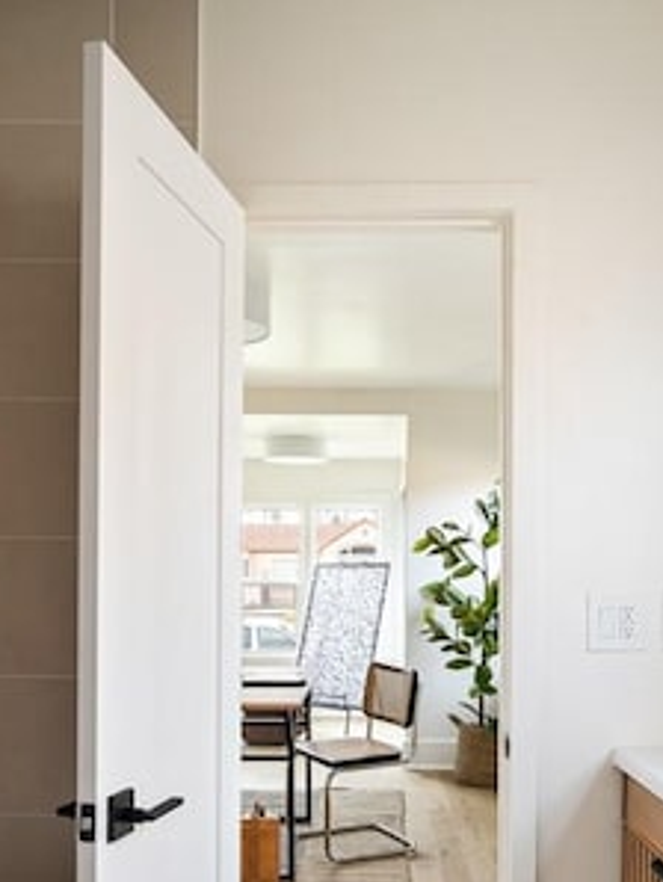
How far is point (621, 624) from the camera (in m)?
2.09
